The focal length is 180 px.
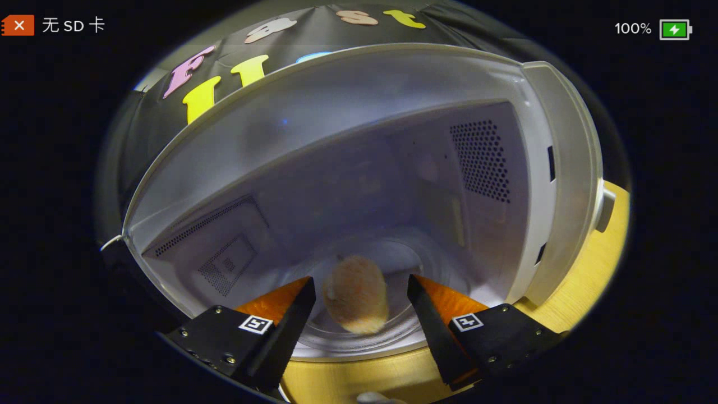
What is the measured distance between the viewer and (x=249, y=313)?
72mm

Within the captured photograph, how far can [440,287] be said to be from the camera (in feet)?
0.361

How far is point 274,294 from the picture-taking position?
102 mm

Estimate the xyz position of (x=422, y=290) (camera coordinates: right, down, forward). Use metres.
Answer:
(0.045, 0.069, 0.111)

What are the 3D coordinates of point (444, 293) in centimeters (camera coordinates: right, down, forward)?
(5.8, 6.8, 10.0)

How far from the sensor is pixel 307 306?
0.371 ft

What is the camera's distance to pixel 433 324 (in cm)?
7.5

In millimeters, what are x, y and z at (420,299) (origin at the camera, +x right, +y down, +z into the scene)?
(43, 76, 107)

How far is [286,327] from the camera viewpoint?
7.0 cm

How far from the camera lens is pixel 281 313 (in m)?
0.080

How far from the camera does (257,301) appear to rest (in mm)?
88

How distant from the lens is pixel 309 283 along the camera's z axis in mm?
134
